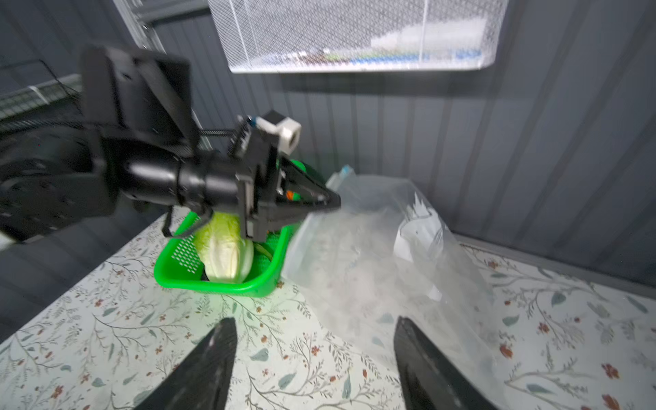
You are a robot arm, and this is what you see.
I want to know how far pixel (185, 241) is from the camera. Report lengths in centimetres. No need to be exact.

52 cm

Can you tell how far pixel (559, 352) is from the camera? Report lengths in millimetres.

332 mm

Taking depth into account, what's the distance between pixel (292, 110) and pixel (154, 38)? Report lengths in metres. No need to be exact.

0.46 m

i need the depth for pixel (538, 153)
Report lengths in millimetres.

355 mm

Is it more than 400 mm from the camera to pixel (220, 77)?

yes

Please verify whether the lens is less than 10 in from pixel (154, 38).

no

